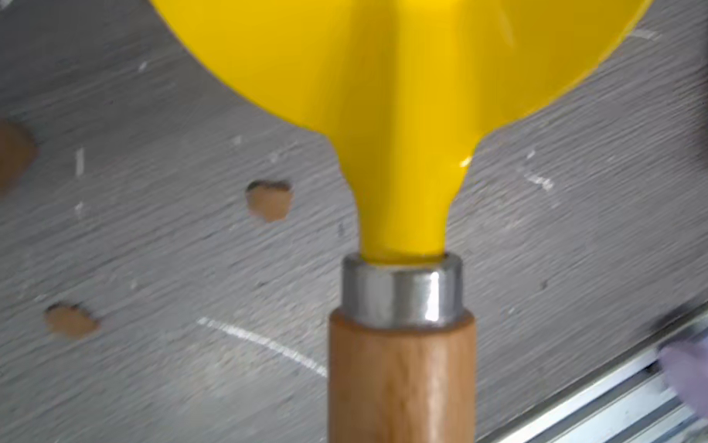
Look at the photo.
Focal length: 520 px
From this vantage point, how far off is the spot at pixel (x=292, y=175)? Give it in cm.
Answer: 22.7
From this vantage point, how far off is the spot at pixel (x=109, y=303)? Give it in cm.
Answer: 21.7
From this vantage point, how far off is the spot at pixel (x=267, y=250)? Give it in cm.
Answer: 23.0
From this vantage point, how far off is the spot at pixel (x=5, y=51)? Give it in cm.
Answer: 19.5
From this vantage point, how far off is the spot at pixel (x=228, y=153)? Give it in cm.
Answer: 21.9
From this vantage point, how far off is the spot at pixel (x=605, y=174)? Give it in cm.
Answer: 26.5
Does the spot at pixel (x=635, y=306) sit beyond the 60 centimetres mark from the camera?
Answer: No.
